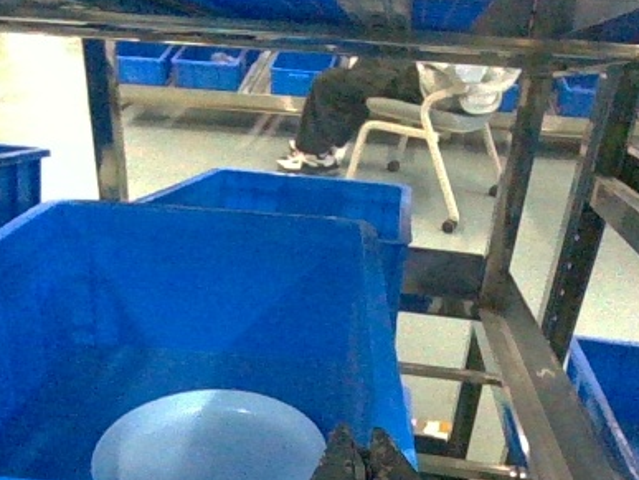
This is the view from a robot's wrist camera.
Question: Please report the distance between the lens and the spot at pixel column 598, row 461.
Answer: Depth: 0.563 m.

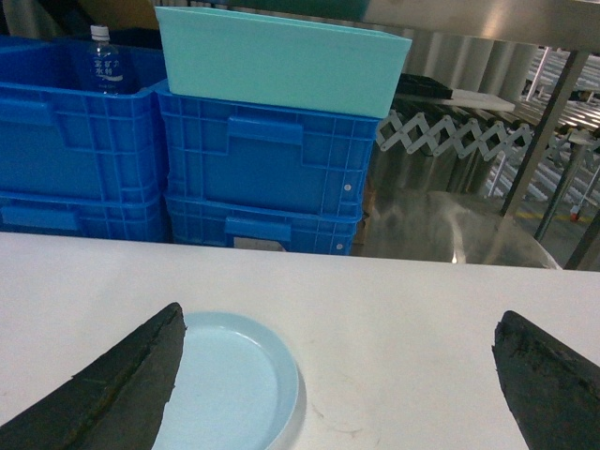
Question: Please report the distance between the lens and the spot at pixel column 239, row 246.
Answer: Depth: 0.619 m.

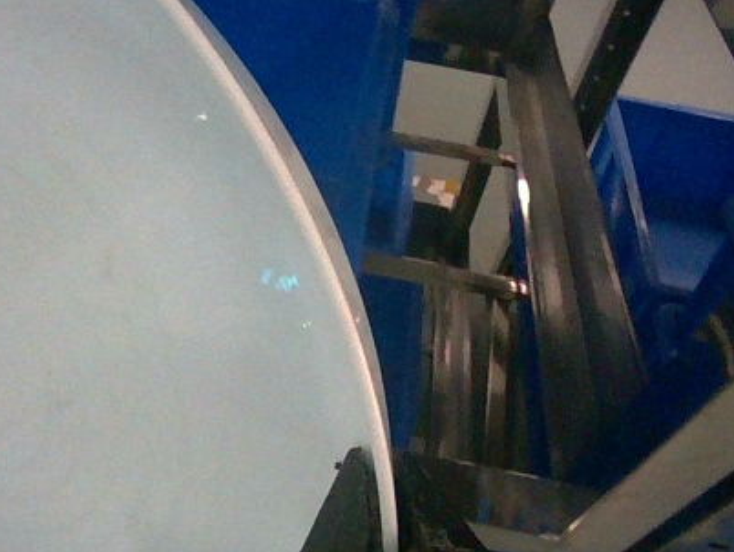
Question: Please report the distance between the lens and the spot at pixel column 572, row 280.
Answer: Depth: 0.619 m.

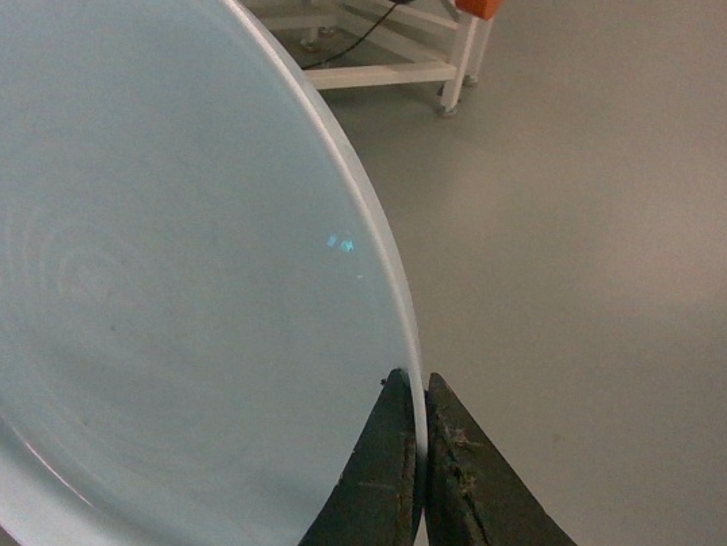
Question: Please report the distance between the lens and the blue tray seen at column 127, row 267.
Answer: Depth: 0.129 m.

